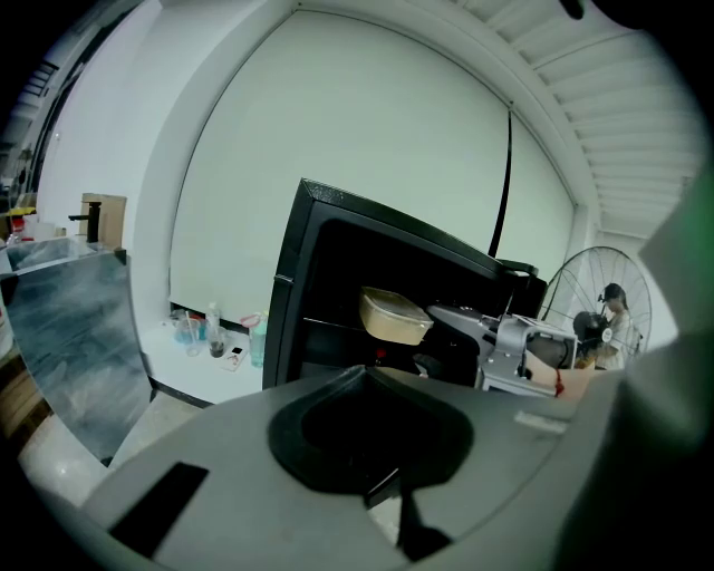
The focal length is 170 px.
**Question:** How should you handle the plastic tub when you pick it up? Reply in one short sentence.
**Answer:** Grip it gently by its sides and keep it level so nothing spills.

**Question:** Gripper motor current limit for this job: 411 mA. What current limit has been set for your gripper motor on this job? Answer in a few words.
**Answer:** 411 mA

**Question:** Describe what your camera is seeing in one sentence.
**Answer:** A wide fisheye view shows an open dark cabinet or small fridge with a plastic food tub and a gripper-like device by it, in front of a pale blind, with bottles on a ledge to the left and a large fan and a person to the right.

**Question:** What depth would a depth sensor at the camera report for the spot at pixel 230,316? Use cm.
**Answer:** 69.9 centimetres

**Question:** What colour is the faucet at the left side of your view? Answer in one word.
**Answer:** Black

